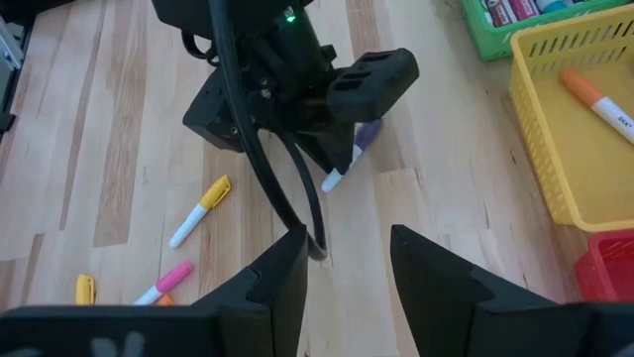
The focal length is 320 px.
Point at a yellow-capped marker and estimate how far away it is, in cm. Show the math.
Location: (216, 192)
Opposite edges: (169, 245), (228, 179)
Span in the image = √((228 - 169)² + (245 - 179)²) = 89 px
Actual span ≈ 8.7 cm
Distance from the camera = focal length × actual span / span in the image = 320 × 8.7 / 89 = 31.3 cm
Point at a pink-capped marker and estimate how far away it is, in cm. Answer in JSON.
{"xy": [174, 277], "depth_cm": 29.9}
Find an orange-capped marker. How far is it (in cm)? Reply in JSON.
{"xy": [580, 85], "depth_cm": 26.2}
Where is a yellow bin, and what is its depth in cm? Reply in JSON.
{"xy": [581, 154], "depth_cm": 25.4}
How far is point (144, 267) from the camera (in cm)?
32.4
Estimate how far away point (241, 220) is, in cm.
31.4
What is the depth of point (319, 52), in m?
0.233
